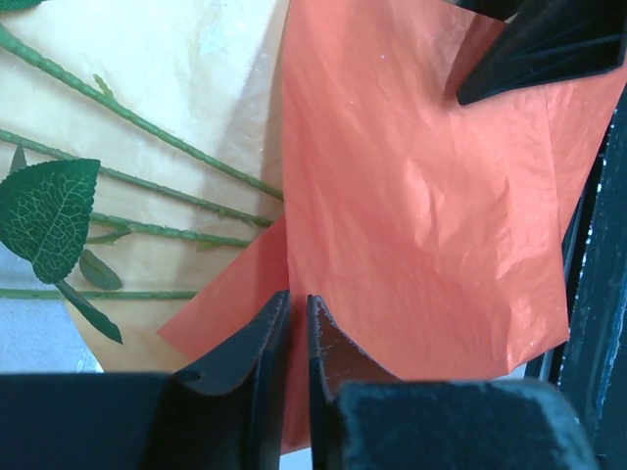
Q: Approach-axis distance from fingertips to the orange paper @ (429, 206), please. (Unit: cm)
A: roughly 9.2cm
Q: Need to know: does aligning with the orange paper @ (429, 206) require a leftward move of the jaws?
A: nope
